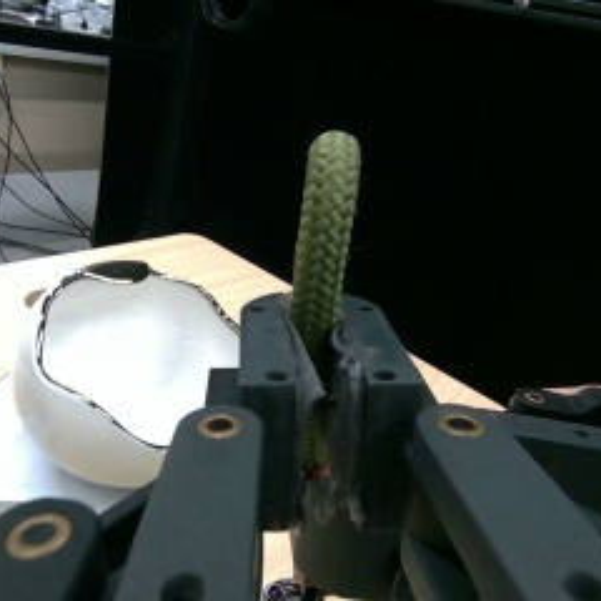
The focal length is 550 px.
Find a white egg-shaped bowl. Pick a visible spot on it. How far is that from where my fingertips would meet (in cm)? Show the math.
Where the fingertips would meet: at (309, 336), depth ≈ 11.4 cm
White egg-shaped bowl: at (128, 336), depth ≈ 35.1 cm
Forward = object depth - fingertip depth = 35.1 - 11.4 = 23.7 cm
Right of the fingertips ≈ -9.6 cm
Down from the fingertips ≈ 1.6 cm
Straight-line distance = √(forward² + right² + down²) = √(23.7² + (-9.6)² + 1.6²) = 25.6 cm
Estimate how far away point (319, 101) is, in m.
1.181
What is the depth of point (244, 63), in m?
1.294
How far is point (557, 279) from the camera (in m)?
0.948
